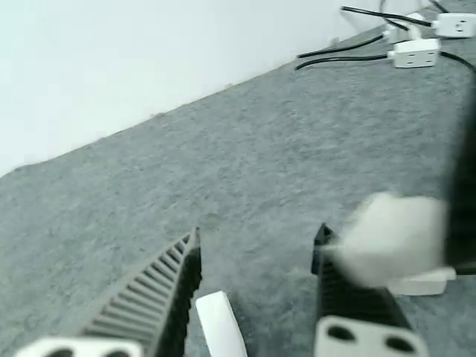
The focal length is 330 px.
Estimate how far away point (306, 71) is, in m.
0.493
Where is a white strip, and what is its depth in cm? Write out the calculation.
Location: (220, 323)
Edges: (203, 333), (237, 322)
Size in pixels = √((237 - 203)² + (333 - 322)²) = 36 px
True size ≈ 2.1 cm
Depth = focal length · true size / size in pixels = 330 · 2.1 / 36 = 19.2 cm
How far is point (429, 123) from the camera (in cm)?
35.9
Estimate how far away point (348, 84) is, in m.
0.446
